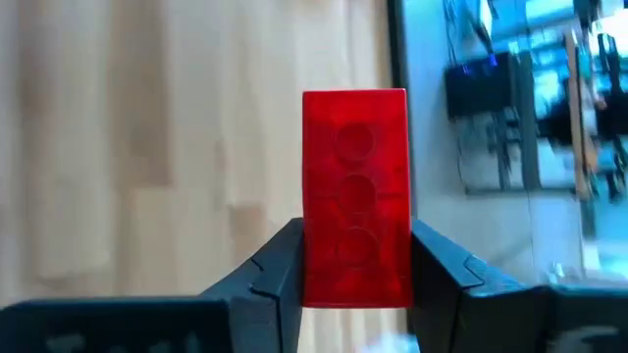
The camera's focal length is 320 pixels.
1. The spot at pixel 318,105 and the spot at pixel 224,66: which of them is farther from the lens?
Probably the spot at pixel 224,66.
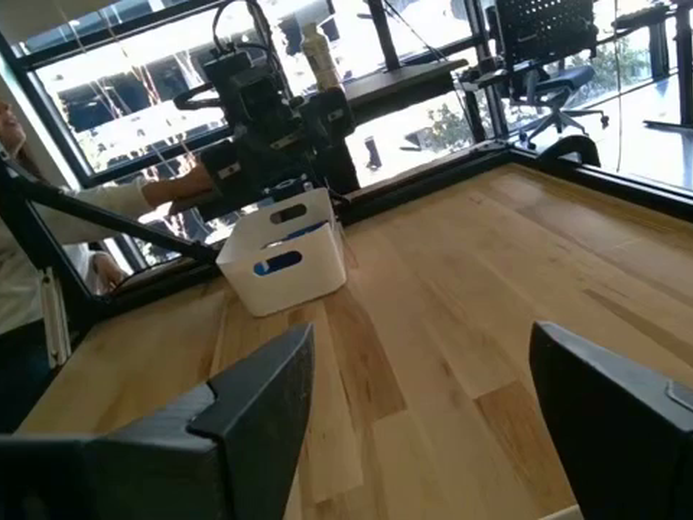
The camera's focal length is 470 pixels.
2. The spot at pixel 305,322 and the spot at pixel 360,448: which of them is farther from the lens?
Probably the spot at pixel 305,322.
